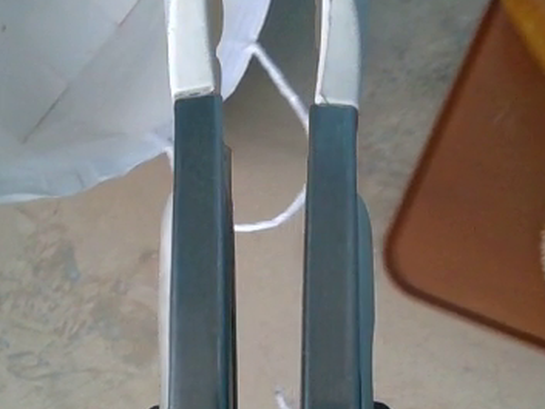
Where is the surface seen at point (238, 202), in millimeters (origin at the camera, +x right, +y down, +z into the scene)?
(-25, -1, 450)

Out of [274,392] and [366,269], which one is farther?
[274,392]

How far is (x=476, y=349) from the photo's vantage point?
1.190 ft

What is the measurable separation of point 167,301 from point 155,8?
27.6 cm

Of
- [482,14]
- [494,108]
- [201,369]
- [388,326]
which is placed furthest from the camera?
[482,14]

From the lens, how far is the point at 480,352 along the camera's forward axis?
36.1 cm

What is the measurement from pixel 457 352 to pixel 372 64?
222mm

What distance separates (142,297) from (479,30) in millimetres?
312

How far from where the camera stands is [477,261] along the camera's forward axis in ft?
1.25

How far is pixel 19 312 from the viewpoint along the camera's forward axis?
1.550 ft

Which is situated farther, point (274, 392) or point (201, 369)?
point (274, 392)

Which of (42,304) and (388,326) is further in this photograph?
(42,304)

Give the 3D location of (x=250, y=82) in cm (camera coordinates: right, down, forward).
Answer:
(-1.8, -9.7, 49.0)

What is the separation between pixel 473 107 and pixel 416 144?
0.04 meters

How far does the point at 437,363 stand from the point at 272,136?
0.20m

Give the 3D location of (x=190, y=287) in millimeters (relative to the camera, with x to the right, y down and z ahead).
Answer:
(-11, 11, 81)

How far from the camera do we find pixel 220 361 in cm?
7.8

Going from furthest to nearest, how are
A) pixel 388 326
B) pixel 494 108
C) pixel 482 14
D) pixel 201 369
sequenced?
pixel 482 14, pixel 494 108, pixel 388 326, pixel 201 369

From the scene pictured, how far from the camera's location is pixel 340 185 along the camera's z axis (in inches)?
3.45

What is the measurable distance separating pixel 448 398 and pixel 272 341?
116 millimetres

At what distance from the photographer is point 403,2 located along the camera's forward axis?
477mm

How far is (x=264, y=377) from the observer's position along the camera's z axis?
394 millimetres

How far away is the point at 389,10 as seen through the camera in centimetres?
47.8
